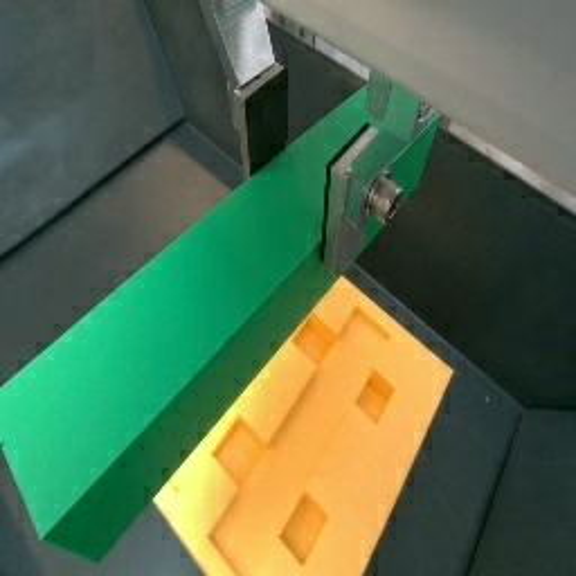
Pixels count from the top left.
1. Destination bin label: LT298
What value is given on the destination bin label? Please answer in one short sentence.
The destination bin label is LT298.
2. Where along the depth axis is the surface at (266, 475), counting from the camera? Report lengths in centimetres.
28.4
3. Is it more than 20 cm from the camera to the surface at (469, 255)? Answer yes or no.
Yes.
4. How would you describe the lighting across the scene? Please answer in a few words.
Uneven, with bright and shadowed areas.
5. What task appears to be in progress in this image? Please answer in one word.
Grasping
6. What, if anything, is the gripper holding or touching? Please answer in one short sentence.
The gripper is holding a long green block.
7. The board at pixel (338, 428) nearer to the lens than the surface at (129, 219)? Answer yes or no.
Yes.
8. I'd like the distance from the camera to the surface at (235, 435). Report lengths in centimetres.
30.8
